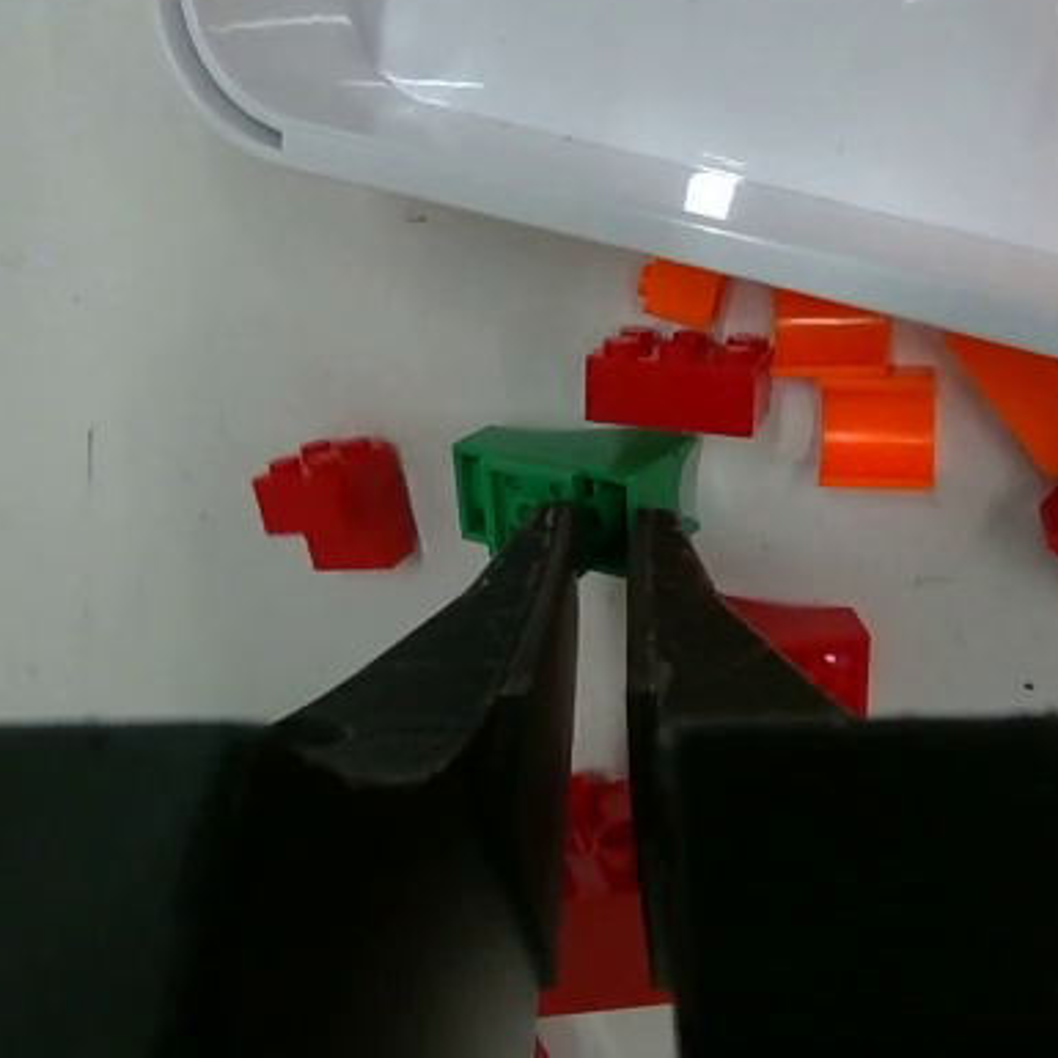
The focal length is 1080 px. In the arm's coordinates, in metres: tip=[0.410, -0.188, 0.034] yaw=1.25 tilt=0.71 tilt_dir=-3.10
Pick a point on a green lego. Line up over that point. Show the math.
Green lego: pixel (616, 474)
Spot straight below the gripper: (641, 493)
Gap right in the picture: about 0.005 m, ignoring height (the point only appears left of the landing spot because of the viewpoint)
Gap up in the picture: about 0.011 m
Picture right, in the arm's axes = (cos(yaw), sin(yaw)) = (cos(1.25), sin(1.25)) = (0.315, 0.949)
Picture up, in the arm's axes = (-sin(yaw), cos(yaw)) = (-0.949, 0.315)
Move = gap right * picture right + gap up * picture up = 0.005 * (0.315, 0.949) + 0.011 * (-0.949, 0.315) = (-0.009, 0.008) m
New position = tip + move = (0.410, -0.188) + (-0.009, 0.008) = (0.401, -0.180) m
Length of the move = sqrt((-0.009)^2 + 0.008^2) = 0.012 m
Lined up before the move (within 0.02 m)? 0.012 < 0.02, so yes
